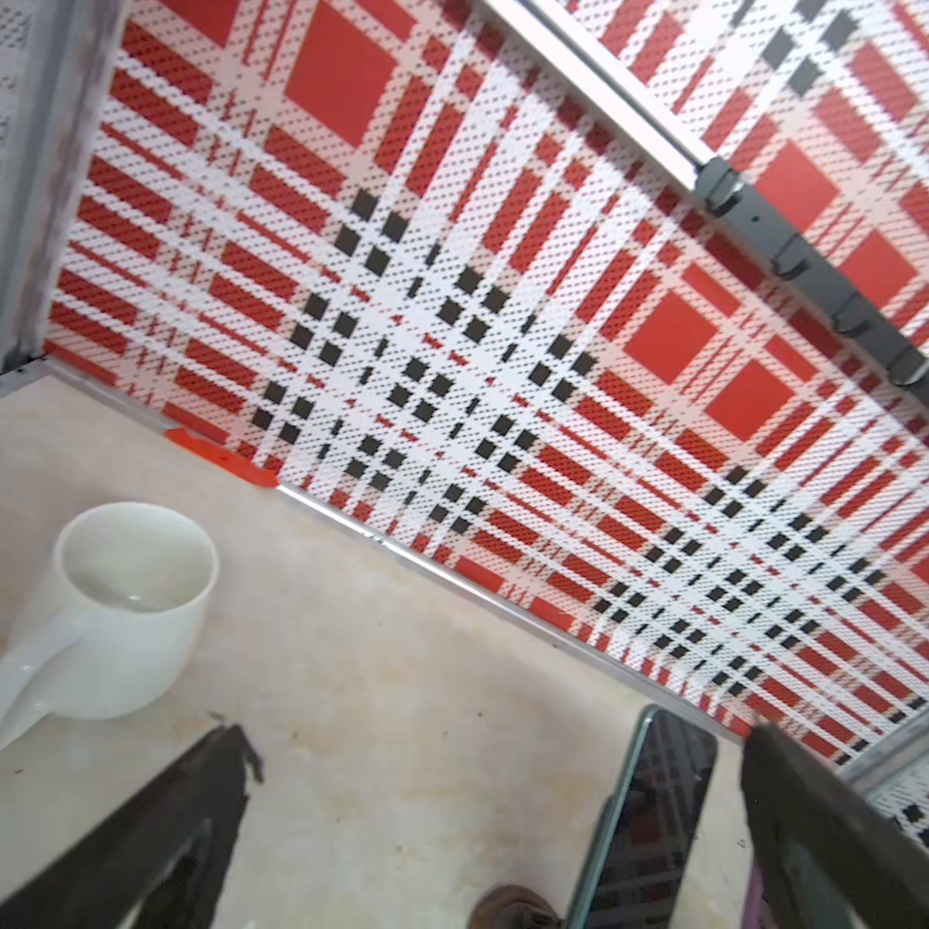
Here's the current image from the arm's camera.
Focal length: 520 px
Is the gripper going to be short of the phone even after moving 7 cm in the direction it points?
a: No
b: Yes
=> b: Yes
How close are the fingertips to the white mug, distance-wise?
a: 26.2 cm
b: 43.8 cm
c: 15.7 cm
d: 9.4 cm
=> a: 26.2 cm
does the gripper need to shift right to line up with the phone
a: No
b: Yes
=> b: Yes
